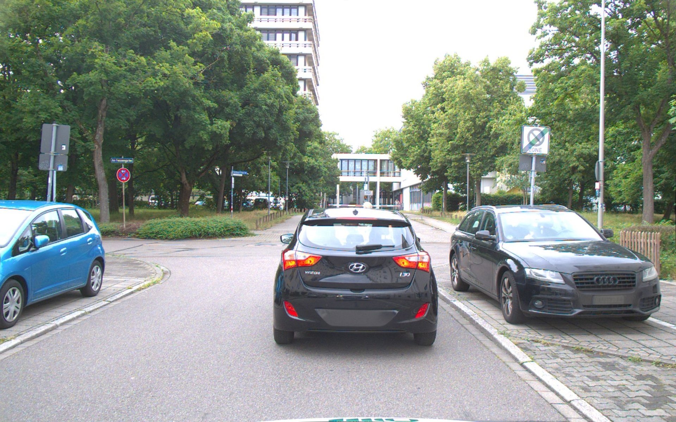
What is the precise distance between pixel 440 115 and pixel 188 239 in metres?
26.0

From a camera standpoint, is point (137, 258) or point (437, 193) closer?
point (137, 258)

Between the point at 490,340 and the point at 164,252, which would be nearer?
the point at 490,340

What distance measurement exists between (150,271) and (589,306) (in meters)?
10.1

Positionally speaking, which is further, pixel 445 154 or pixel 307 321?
pixel 445 154

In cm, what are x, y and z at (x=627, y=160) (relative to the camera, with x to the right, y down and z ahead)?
(1960, -308, 3928)

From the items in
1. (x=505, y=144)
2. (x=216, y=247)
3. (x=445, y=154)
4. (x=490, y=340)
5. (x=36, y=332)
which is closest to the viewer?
(x=490, y=340)

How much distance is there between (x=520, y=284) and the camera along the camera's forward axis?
22.7 ft

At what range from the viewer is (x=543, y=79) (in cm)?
2660

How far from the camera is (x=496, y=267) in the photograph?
25.1 feet

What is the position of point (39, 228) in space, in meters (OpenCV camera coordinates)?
(-4.59, 0.30, 8.58)

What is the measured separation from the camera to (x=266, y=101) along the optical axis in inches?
1158

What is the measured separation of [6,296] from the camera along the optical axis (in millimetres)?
6907

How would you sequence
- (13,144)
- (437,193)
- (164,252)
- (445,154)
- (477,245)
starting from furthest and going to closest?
(437,193) → (445,154) → (13,144) → (164,252) → (477,245)

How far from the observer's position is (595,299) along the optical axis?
21.1ft

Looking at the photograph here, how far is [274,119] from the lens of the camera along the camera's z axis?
31.0 meters

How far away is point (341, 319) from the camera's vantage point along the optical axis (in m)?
5.58

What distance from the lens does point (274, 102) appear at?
98.8 ft

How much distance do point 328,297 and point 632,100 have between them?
80.2 feet

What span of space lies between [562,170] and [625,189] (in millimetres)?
9624

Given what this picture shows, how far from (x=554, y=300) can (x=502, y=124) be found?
97.7ft

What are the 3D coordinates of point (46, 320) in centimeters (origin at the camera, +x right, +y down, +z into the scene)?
(-403, 146, 772)

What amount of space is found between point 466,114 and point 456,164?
370 cm
